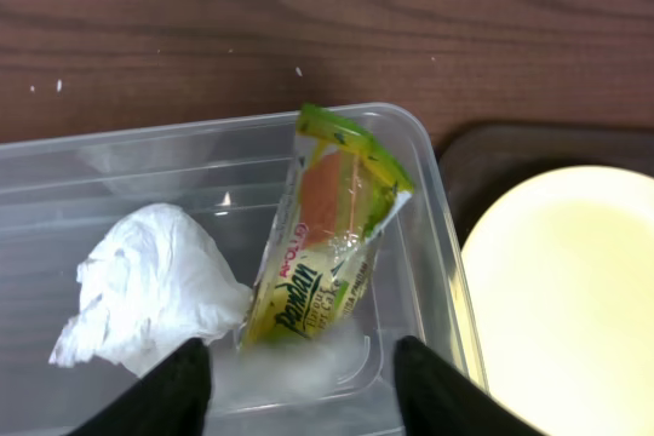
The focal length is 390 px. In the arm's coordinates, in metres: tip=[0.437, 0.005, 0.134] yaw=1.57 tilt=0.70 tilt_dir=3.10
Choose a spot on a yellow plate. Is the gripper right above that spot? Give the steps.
Yellow plate: pixel (574, 250)
Spot straight below the gripper: (287, 333)
Gap right in the picture ~ 0.177 m
Gap up in the picture ~ 0.051 m
Picture right, in the arm's axes = (cos(yaw), sin(yaw)) = (cos(1.57), sin(1.57)) = (0.001, 1.000)
Picture up, in the arm's axes = (-sin(yaw), cos(yaw)) = (-1.000, 0.001)
Move = gap right * picture right + gap up * picture up = 0.177 * (0.001, 1.000) + 0.051 * (-1.000, 0.001) = (-0.051, 0.177) m
New position = tip + move = (0.437, 0.005) + (-0.051, 0.177) = (0.386, 0.182) m
Distance to move = sqrt((-0.051)**2 + 0.177**2) = 0.184 m
Lined up (within 0.02 m)? 0.184 >= 0.02, so no
